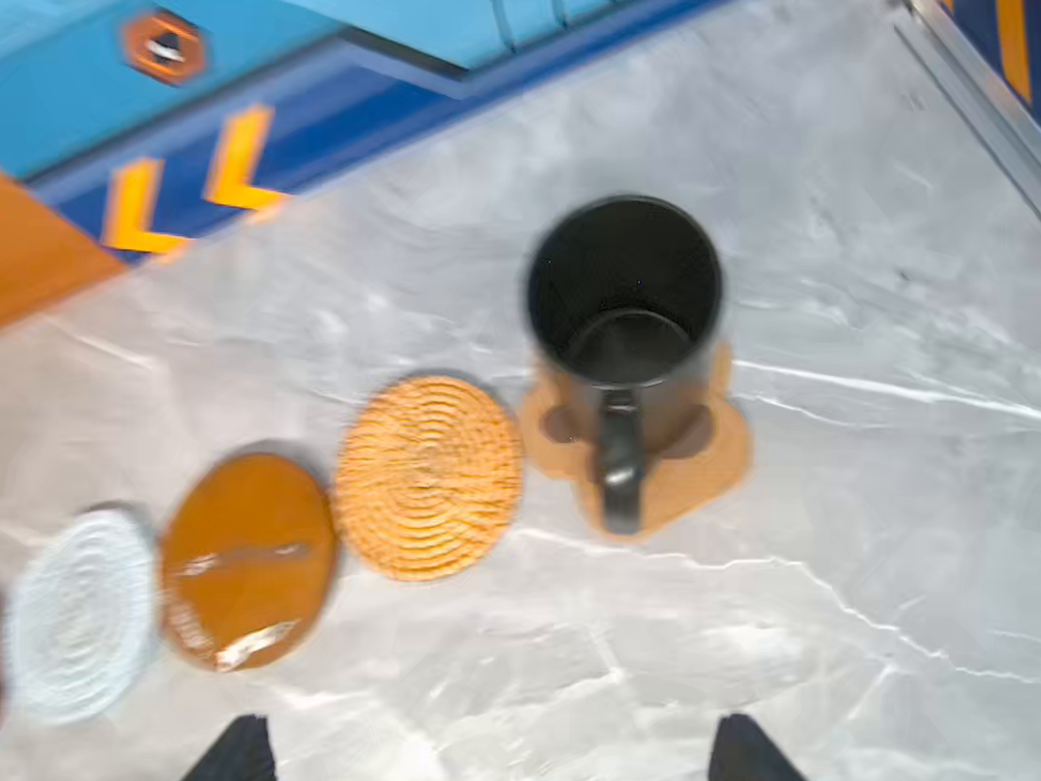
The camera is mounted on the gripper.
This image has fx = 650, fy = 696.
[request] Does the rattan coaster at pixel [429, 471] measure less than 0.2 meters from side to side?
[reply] yes
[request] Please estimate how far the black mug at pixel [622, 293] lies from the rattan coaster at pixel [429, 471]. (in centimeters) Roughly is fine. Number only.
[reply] 14
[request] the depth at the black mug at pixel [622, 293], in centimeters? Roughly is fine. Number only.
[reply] 32
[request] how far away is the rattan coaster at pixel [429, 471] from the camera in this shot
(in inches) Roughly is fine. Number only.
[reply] 14
